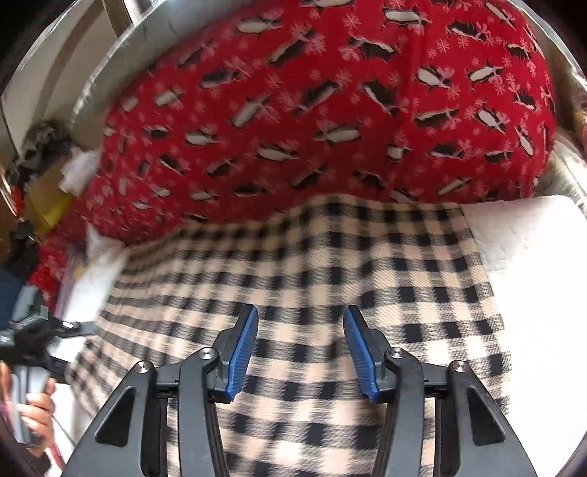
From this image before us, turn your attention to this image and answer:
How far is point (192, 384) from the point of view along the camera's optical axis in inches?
2.43

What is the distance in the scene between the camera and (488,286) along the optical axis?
0.412 feet

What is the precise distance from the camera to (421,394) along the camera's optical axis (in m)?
0.06

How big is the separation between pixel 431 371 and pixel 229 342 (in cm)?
8.7

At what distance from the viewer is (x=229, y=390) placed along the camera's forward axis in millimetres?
66

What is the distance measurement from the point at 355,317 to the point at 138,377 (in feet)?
0.34

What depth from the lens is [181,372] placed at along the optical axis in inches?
2.62

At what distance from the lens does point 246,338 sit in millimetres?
99

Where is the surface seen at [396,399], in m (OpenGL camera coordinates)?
(0.032, -0.048, -0.056)

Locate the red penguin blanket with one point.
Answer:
(312, 109)

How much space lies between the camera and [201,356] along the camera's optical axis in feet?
0.25

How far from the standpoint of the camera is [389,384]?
66 mm

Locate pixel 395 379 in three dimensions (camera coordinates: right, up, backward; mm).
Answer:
(36, -48, -68)

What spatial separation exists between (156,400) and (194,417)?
0.083 ft
